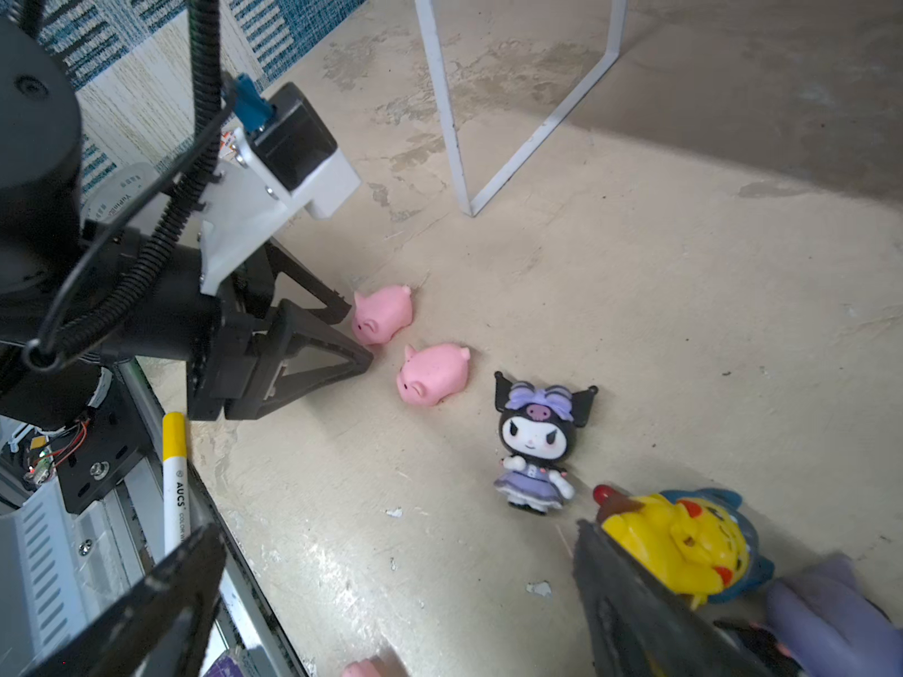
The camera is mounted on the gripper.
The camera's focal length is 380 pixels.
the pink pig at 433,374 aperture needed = 0.041 m
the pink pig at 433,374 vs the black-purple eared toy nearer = The black-purple eared toy
